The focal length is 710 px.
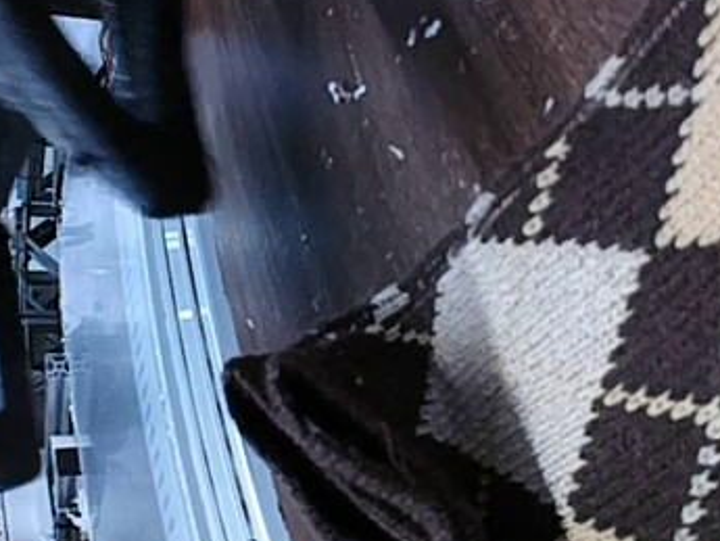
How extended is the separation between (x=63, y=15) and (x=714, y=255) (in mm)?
122

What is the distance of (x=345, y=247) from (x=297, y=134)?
3.9cm

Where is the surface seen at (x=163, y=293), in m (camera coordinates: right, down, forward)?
(-0.086, 0.011, 0.302)

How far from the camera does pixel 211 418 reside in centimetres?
23.7

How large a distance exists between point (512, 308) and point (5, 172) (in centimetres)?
13.9

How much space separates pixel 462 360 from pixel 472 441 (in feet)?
0.04

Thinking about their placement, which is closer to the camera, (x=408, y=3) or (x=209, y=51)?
(x=408, y=3)

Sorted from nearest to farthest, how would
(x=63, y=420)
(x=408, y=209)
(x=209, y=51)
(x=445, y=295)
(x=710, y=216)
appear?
(x=710, y=216) → (x=445, y=295) → (x=408, y=209) → (x=209, y=51) → (x=63, y=420)

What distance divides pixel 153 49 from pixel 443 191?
58mm

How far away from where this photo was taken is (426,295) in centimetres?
10.5

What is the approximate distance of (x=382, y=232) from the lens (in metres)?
0.14

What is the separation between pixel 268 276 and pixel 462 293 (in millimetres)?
100

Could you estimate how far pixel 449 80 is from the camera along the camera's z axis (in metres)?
0.12

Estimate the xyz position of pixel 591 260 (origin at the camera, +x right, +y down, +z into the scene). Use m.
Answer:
(0.026, -0.001, 0.076)

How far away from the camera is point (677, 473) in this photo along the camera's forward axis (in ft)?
0.21

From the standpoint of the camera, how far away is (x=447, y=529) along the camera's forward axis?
0.271 feet

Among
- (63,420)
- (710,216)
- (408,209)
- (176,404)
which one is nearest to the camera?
(710,216)

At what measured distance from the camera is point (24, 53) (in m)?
0.09

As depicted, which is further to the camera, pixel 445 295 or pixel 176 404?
pixel 176 404

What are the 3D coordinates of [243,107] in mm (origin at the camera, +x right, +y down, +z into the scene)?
(-36, -49, 210)

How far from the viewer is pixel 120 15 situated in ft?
0.43

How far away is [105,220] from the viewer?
1.471 ft

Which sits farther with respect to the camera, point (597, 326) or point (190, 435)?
point (190, 435)
